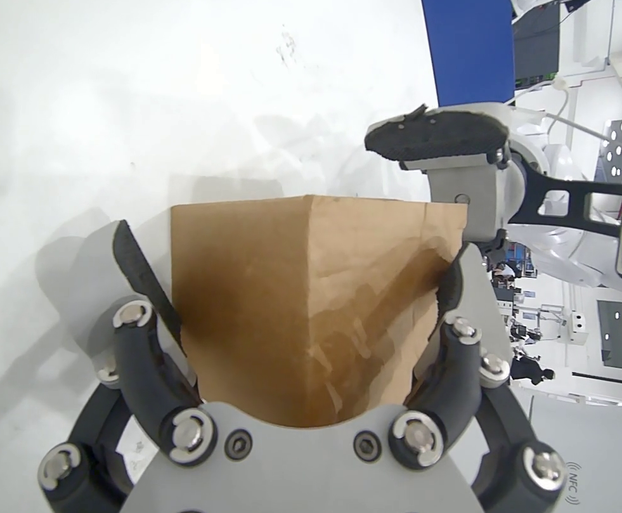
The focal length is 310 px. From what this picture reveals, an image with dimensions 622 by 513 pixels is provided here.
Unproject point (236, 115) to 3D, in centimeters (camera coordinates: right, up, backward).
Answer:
(-4.1, 7.8, -16.0)

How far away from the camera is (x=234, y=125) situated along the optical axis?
16.0 centimetres

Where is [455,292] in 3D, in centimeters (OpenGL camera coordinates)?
(4.9, -1.2, -10.4)

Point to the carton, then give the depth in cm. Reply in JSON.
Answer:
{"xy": [300, 305], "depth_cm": 8.5}

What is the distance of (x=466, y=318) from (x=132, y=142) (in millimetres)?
138

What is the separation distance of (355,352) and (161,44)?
149 millimetres

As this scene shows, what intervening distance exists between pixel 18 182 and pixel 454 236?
16.6cm

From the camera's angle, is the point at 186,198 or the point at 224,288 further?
the point at 186,198

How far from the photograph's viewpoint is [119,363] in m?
0.077

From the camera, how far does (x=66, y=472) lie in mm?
64

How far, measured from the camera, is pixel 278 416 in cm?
9.6

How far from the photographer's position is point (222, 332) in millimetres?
108

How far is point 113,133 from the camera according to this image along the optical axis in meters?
0.110

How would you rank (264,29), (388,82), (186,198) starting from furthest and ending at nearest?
1. (388,82)
2. (264,29)
3. (186,198)

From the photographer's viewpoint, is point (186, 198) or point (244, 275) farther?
point (186, 198)

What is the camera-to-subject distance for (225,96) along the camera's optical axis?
0.153 m

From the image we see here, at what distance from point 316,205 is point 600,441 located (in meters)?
0.429

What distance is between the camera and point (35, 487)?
0.320ft
